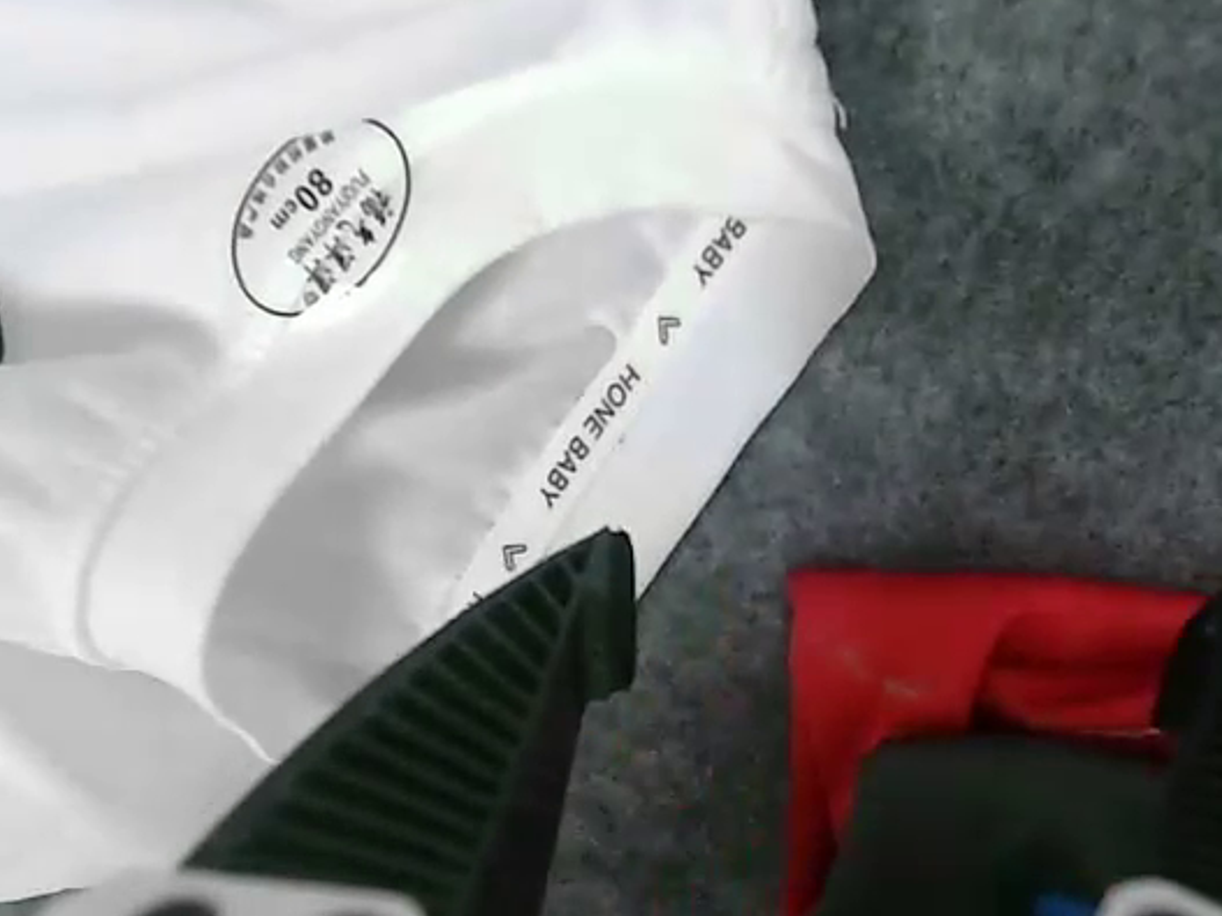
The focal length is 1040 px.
For the round printed label, the width is 1.3 inches.
Measured point to point, the red shirt at x=975, y=655 and the round printed label at x=321, y=219 are 5.0 inches apart.
